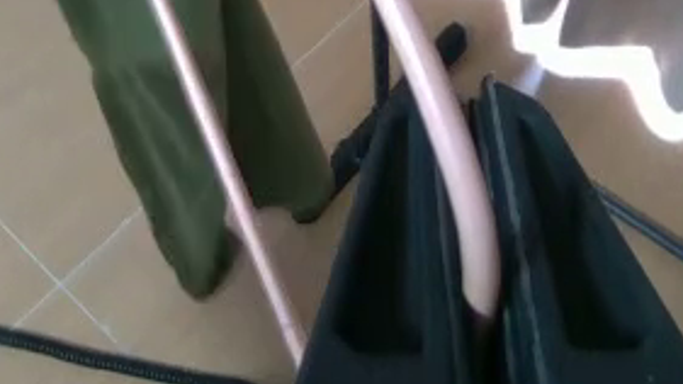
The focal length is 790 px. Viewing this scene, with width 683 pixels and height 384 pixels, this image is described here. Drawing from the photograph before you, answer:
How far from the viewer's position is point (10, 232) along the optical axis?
3.643 feet

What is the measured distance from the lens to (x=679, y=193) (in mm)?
1049

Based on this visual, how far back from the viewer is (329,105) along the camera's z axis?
3.785 ft

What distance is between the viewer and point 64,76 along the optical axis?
120.9 cm

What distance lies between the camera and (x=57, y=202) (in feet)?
3.678

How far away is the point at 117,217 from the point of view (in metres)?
1.100

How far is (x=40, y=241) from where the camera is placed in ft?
3.612

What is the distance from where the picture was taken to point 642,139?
1.081 meters

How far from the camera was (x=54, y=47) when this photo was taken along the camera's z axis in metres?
1.236

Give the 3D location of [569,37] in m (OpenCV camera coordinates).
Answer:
(0.340, -0.227, 1.127)

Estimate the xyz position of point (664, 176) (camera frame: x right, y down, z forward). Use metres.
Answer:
(0.452, -0.021, 1.060)
